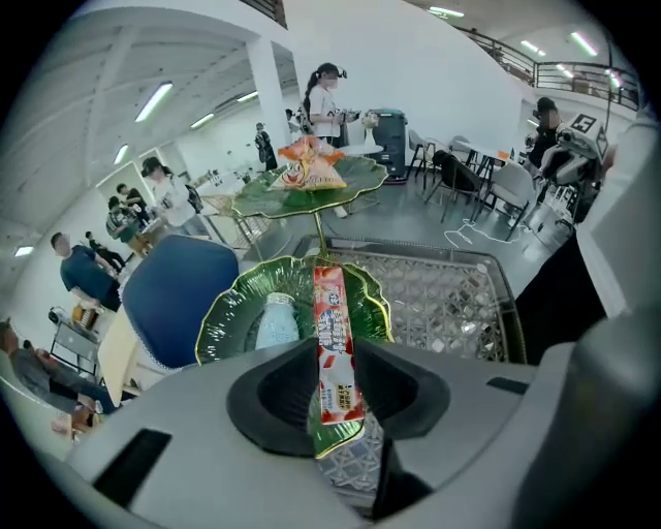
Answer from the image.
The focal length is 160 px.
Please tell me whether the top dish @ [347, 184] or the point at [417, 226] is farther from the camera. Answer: It would be the point at [417, 226].
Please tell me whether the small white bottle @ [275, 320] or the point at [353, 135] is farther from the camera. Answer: It would be the point at [353, 135].
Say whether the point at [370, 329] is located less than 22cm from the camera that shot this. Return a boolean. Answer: True
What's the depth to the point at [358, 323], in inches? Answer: 5.7in from the camera.
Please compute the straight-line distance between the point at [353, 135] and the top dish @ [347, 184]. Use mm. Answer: About 2916mm.
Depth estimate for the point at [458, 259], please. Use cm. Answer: It's 36.7cm away.
